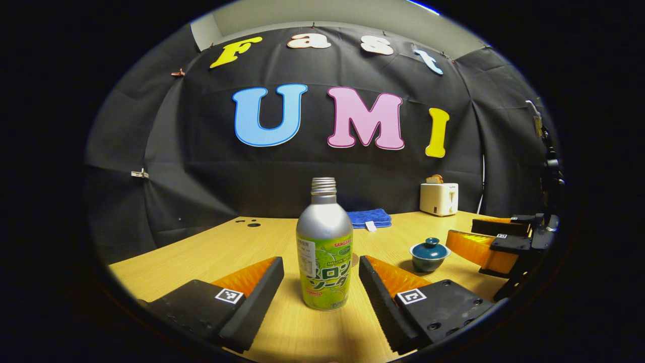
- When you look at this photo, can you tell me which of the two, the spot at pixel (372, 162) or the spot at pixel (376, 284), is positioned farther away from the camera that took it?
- the spot at pixel (372, 162)
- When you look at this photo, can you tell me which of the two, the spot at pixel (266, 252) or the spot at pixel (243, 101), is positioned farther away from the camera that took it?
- the spot at pixel (243, 101)
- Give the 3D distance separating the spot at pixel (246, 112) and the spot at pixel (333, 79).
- 0.408 m
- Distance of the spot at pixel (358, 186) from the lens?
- 0.690 m
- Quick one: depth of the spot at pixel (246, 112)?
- 0.556 m
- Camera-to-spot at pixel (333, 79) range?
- 0.569 m
